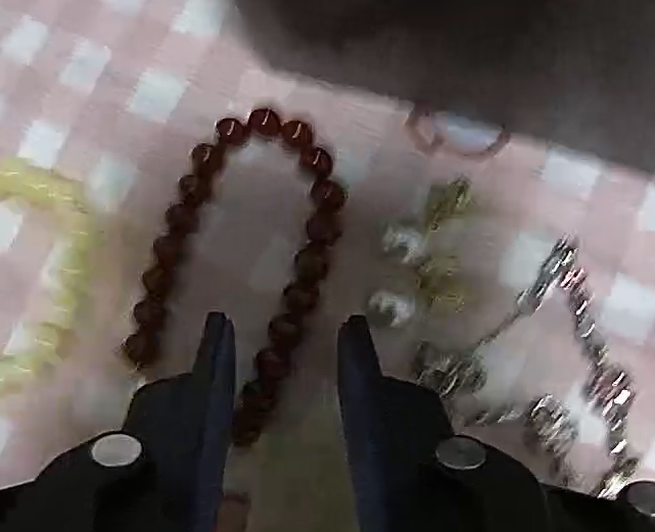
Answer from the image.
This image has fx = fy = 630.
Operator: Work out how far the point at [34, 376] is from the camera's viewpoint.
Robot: 142 mm from the camera.
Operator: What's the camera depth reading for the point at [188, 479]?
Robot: It's about 78 mm away.
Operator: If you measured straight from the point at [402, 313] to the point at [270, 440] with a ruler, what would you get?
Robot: Close to 39 mm.
